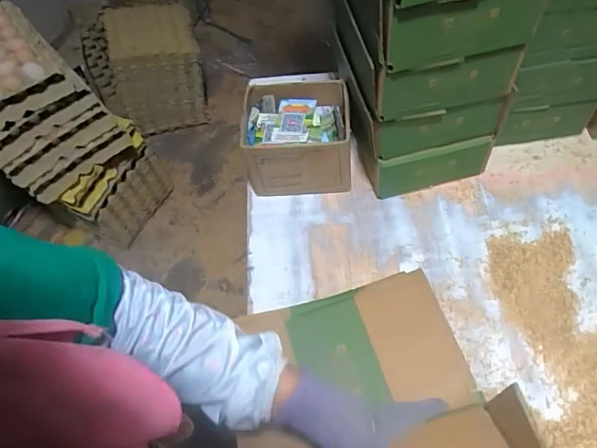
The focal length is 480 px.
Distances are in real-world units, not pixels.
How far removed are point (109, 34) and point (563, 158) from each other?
160.7 cm

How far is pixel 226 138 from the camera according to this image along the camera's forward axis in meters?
1.889

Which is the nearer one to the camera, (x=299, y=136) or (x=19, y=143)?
(x=299, y=136)

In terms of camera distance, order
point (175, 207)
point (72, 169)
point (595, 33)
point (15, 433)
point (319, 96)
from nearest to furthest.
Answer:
1. point (15, 433)
2. point (595, 33)
3. point (319, 96)
4. point (72, 169)
5. point (175, 207)

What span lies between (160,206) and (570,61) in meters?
1.348

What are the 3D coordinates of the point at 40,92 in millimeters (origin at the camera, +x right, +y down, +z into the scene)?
(-574, -294, 1118)

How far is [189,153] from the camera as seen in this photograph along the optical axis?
6.118ft

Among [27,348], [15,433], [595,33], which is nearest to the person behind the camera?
[15,433]

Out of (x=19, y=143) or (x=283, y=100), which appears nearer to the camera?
(x=283, y=100)

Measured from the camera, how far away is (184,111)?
70.39 inches

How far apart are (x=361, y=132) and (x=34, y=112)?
800mm

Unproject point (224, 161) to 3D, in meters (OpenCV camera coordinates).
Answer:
(-0.280, -0.243, 1.873)

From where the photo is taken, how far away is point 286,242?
0.761 metres

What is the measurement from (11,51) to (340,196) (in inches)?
32.26

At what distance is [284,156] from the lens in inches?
28.04

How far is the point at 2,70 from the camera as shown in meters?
1.066

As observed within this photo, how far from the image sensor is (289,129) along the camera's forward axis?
29.39 inches

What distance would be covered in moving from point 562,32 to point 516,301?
0.380 metres

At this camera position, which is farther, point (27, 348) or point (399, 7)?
point (399, 7)

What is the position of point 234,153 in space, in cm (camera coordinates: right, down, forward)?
(-24.6, -27.7, 188.8)

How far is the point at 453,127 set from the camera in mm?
679

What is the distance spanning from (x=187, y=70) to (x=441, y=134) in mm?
1221

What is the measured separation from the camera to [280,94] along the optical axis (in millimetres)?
788
